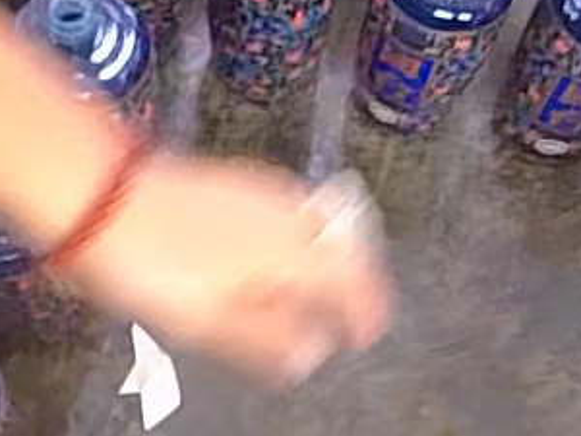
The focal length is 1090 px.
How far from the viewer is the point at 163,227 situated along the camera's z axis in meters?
0.410

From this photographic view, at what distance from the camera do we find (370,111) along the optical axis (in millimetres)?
751

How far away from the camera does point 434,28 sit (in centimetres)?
64.2

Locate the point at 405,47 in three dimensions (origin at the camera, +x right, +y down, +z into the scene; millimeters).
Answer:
(70, -104, 663)

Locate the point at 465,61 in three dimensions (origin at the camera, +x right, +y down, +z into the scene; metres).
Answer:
(0.107, -0.096, 0.665)

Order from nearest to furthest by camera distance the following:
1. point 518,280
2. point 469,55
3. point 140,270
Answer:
point 140,270 → point 469,55 → point 518,280

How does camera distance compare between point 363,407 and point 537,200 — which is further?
point 537,200

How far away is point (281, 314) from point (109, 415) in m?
0.282

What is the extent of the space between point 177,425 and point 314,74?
0.263m

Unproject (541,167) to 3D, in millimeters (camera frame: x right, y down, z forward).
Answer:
(179, -36, 776)

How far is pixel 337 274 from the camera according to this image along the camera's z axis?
1.438 feet

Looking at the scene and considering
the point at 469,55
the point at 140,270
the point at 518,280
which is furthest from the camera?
the point at 518,280

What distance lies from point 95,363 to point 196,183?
286 mm

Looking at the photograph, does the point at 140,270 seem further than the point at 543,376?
No

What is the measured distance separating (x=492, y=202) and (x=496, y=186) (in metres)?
0.013

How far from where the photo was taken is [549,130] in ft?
2.399

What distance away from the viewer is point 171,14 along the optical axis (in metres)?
0.734

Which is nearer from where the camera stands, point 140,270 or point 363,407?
point 140,270

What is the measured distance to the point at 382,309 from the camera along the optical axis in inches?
17.84

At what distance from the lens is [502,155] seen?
0.777 meters

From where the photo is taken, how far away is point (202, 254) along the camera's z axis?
1.353ft

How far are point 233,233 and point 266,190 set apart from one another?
0.089 ft

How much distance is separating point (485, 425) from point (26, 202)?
40.7 centimetres
